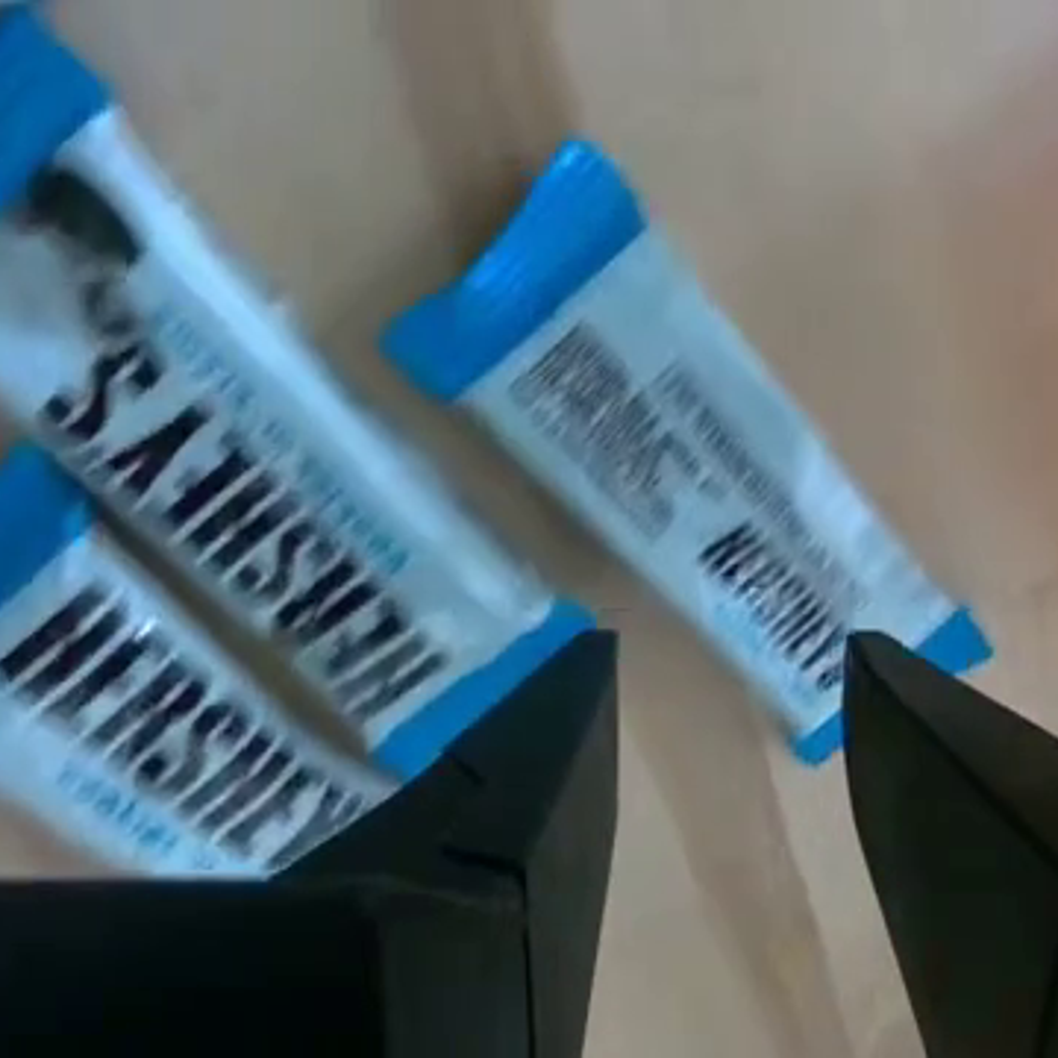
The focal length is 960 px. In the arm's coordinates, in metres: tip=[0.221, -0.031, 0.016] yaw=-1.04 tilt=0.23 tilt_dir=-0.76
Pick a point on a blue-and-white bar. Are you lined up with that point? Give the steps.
Blue-and-white bar: at (668, 512)
Spot straight below the gripper: (705, 614)
Error right in the image ≈ -0.005 m
Error up in the image ≈ 0.015 m
Image right, in the arm's axes = (cos(yaw), sin(yaw)) = (cos(-1.04), sin(-1.04)) = (0.506, -0.862)
Image up, in the arm's axes = (-sin(yaw), cos(yaw)) = (0.862, 0.506)
Move = error right · image right + error up · image up = -0.005 · (0.506, -0.862) + 0.015 · (0.862, 0.506) = (0.010, 0.012) m
Goal = tip + move = (0.221, -0.031) + (0.010, 0.012) = (0.231, -0.019) m
Distance to move = √(0.010² + 0.012²) = 0.016 m
Lined up (within 0.02 m)? 0.016 < 0.02, so yes
